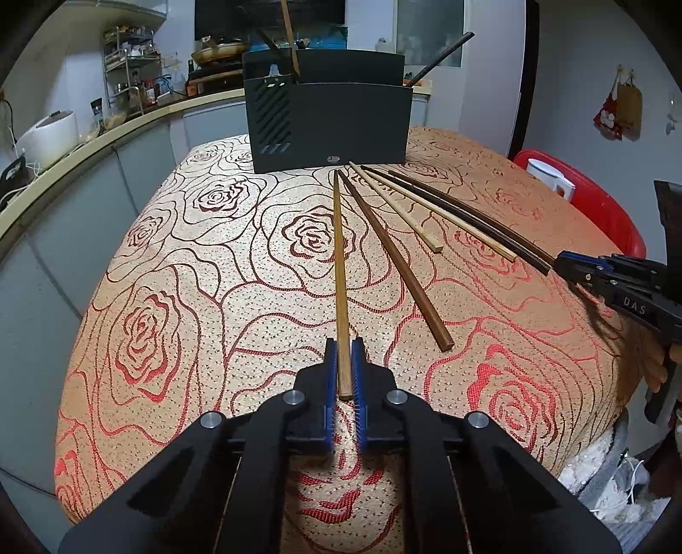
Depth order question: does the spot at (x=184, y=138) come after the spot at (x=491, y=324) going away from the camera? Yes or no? Yes
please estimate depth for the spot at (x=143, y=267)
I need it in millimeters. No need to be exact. About 178 millimeters
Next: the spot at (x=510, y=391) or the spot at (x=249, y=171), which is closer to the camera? The spot at (x=510, y=391)
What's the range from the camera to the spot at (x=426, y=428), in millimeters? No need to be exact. About 64 millimeters
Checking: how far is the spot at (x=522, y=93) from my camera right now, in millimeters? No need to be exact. About 1354 millimeters
